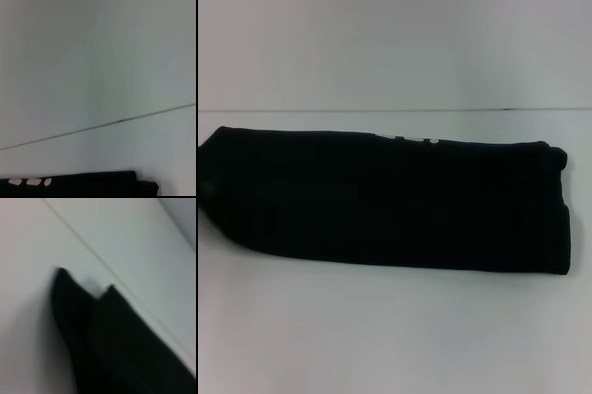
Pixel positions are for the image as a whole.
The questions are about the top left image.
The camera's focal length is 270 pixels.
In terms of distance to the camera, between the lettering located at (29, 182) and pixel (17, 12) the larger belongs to pixel (17, 12).
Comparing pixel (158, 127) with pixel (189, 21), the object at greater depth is pixel (189, 21).
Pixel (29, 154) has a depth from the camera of five hundred three millimetres.
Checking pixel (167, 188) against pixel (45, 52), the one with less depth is pixel (167, 188).
